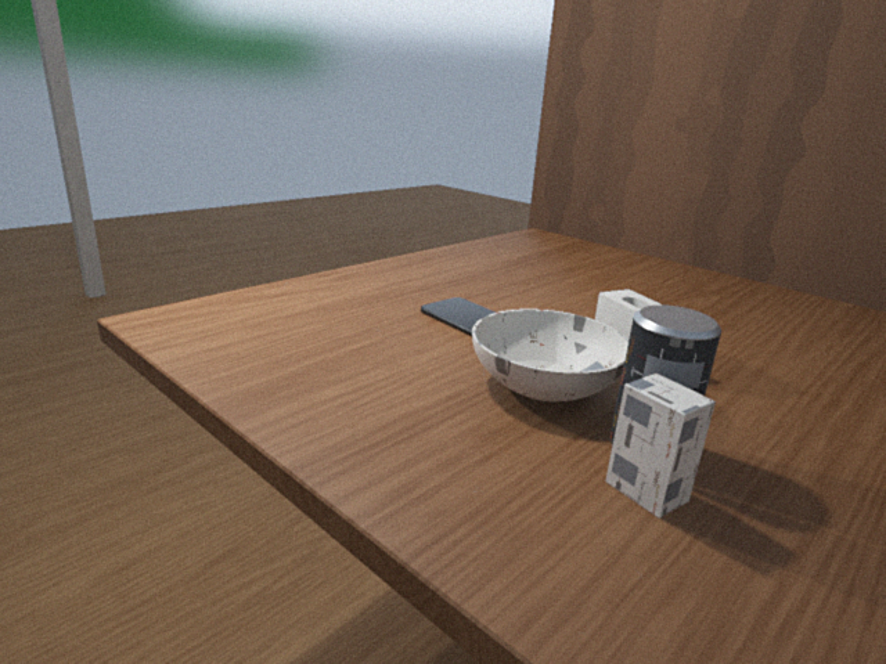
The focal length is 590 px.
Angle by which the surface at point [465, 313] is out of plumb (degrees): 90°
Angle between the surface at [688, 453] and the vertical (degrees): 0°
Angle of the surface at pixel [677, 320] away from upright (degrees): 90°
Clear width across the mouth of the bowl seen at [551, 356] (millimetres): 153 mm
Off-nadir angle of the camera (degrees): 67°
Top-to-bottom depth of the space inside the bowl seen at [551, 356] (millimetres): 47 mm
